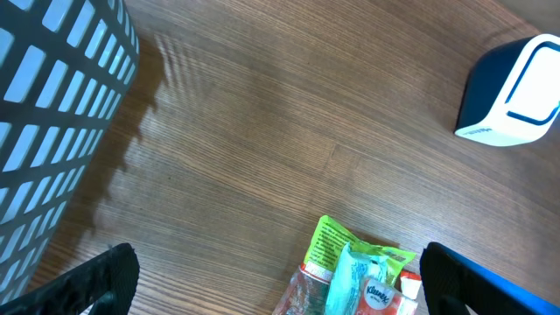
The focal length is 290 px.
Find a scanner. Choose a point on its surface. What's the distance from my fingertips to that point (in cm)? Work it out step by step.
Where the fingertips would meet: pixel (277, 258), depth ≈ 9.5 cm
Scanner: pixel (513, 87), depth ≈ 32.0 cm
Ahead = object depth − fingertip depth = 32.0 − 9.5 = 22.5 cm
Right of the fingertips ≈ 26.6 cm
Down from the fingertips ≈ -11.4 cm
Distance = √(ahead² + right² + down²) = √(22.5² + 26.6² + (-11.4)²) = 36.7 cm
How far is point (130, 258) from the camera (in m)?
0.09
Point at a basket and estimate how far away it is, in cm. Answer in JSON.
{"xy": [52, 104], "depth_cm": 17.3}
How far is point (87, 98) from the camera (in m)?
0.22
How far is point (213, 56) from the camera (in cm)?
32.6
